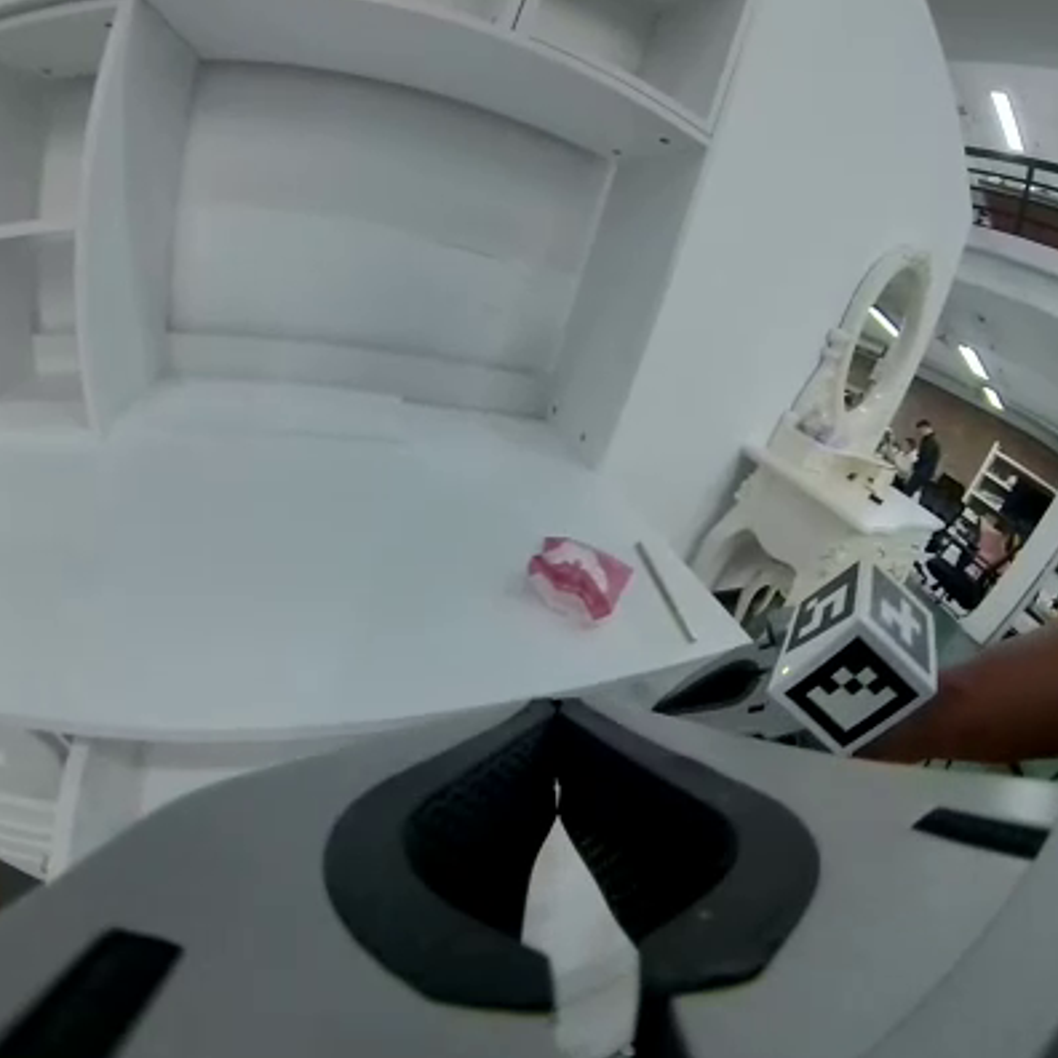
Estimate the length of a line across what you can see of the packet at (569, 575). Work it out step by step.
Real size ≈ 8.7 cm
Opposite edges: (531, 556), (617, 599)
Apparent size = √((617 − 531)² + (599 − 556)²) = 96 px
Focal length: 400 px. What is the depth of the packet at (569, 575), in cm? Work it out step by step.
Distance = focal length × real size ÷ apparent size = 400 × 8.7 ÷ 96 = 36.2 cm
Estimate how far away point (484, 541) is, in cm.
41.2
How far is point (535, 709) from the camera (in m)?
0.10
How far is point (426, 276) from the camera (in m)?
0.61
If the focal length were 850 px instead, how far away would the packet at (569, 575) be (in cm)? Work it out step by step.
Distance = focal length × real size ÷ apparent size = 850 × 8.7 ÷ 96 = 77.0 cm
